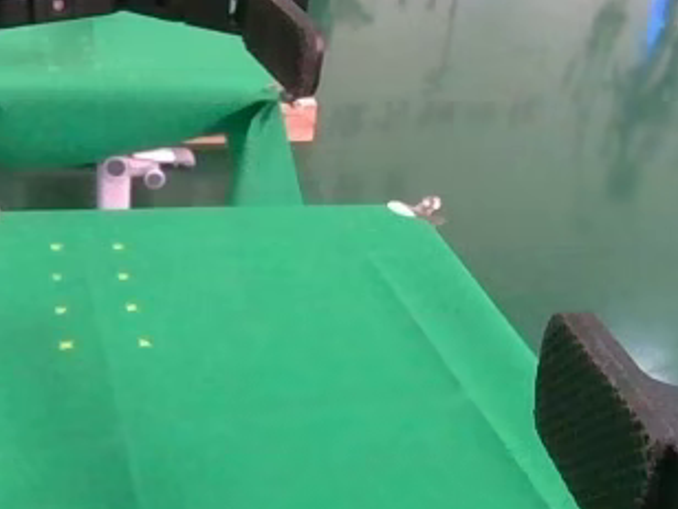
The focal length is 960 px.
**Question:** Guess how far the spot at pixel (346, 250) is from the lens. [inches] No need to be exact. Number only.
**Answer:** 42

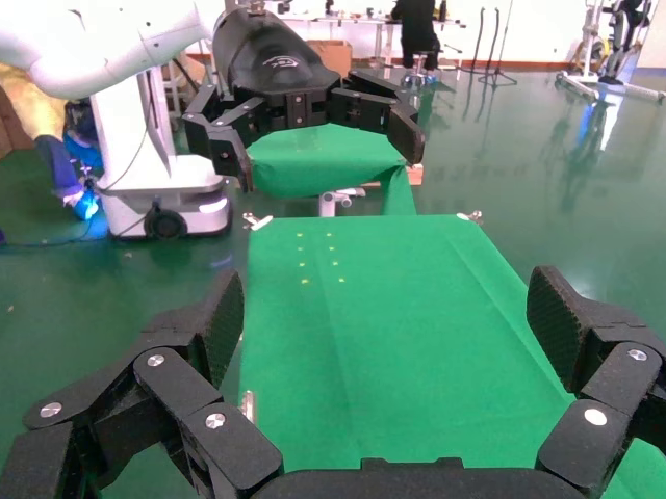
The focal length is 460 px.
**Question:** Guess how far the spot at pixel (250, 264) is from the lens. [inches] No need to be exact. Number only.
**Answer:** 38

